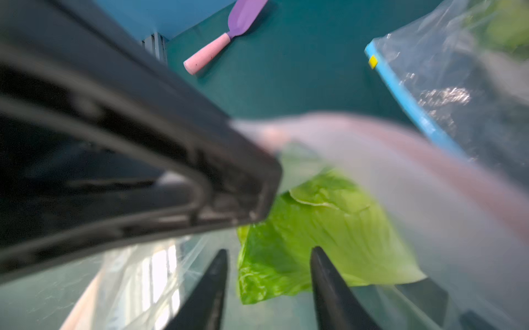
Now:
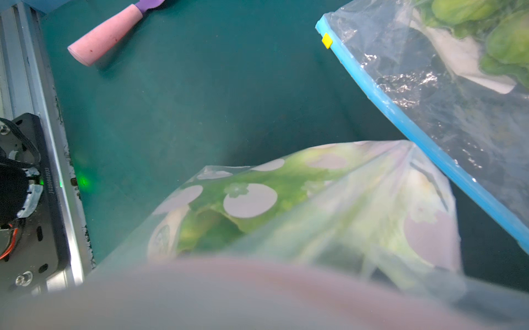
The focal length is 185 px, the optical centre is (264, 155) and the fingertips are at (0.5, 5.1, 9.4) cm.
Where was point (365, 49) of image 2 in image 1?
[406, 69]
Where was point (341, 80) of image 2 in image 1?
[383, 94]
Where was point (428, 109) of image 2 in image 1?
[459, 121]
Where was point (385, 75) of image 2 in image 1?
[421, 90]
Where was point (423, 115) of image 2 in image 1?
[454, 126]
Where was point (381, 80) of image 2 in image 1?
[418, 95]
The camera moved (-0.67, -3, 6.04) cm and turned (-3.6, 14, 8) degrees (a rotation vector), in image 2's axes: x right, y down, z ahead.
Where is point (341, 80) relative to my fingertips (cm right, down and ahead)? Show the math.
Same point in image 1: (383, 94)
Lens distortion: small
Corrected for the turn = (383, 94) rotated by (3.6, -14, -8) degrees = (320, 77)
Shift in x = 320 - 341 = -21 px
Pixels from centre = 320 - 264 = 56 px
Depth = (focal length * move right - pixels from centre * move ahead) / shift = (185 * (-0.67) - 56 * 6.04) / (-21) = (-123.95 - 338.24) / (-21) = -462.19 / (-21) = 22.0 cm
Right of the camera: about 9.2 cm
Down from the camera: about -8.3 cm
From the fingertips = (right, down, depth) - fingertips = (9.2, -8.3, 22.0) - (0.5, 5.1, 9.4) = (8.7, -13.4, 12.6) cm
Is that point where the fingertips would close? no
